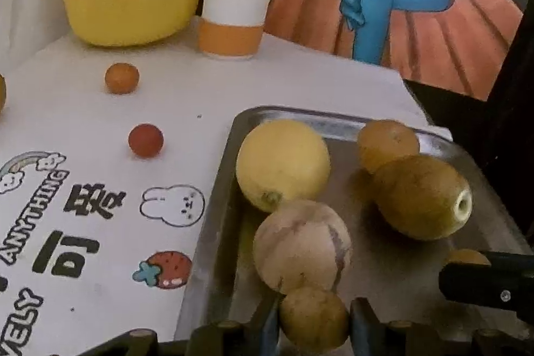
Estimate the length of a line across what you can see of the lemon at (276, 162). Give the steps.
True span ≈ 5.4 cm
Opposite edges: (236, 176), (327, 147)
Span in pixels = √((327 - 236)² + (176 - 147)²) = 96 px
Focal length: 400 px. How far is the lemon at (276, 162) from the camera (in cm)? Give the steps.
Depth = focal length × true span / span in pixels = 400 × 5.4 / 96 = 22.5 cm
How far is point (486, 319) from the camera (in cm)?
20.6
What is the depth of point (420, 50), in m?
0.801
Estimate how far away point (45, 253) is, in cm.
17.4
